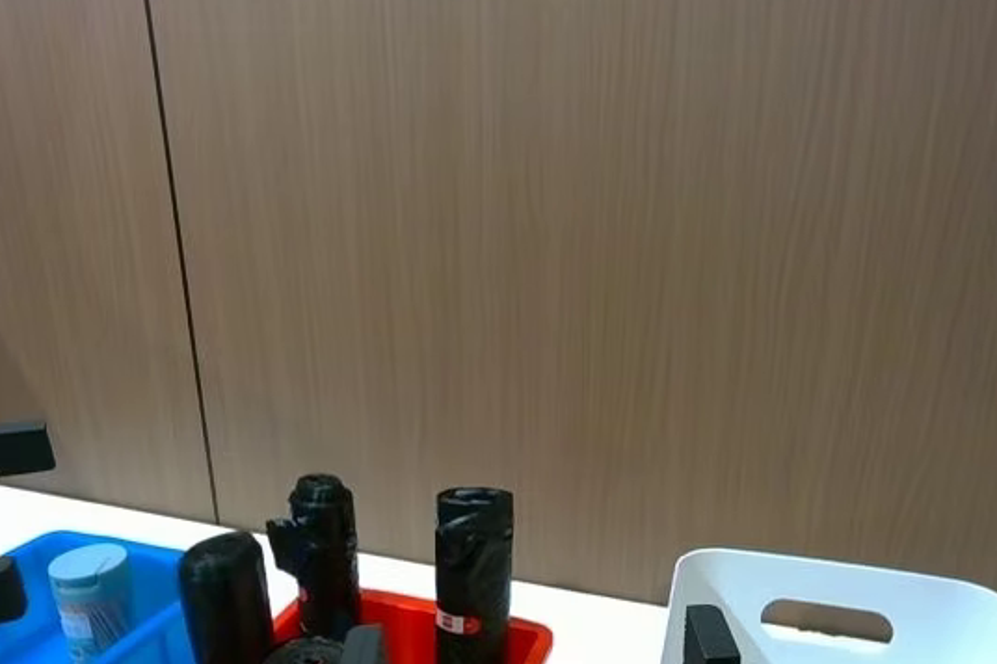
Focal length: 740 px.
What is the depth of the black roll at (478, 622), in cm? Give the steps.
Real span ≈ 4.0 cm
Opposite edges: (438, 622), (506, 622)
Apparent span = 506 − 438 = 68 px
Depth = focal length × real span / apparent span = 740 × 4.0 / 68 = 43.5 cm
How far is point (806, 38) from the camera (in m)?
0.46
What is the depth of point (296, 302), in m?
0.63
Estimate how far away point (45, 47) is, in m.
0.62
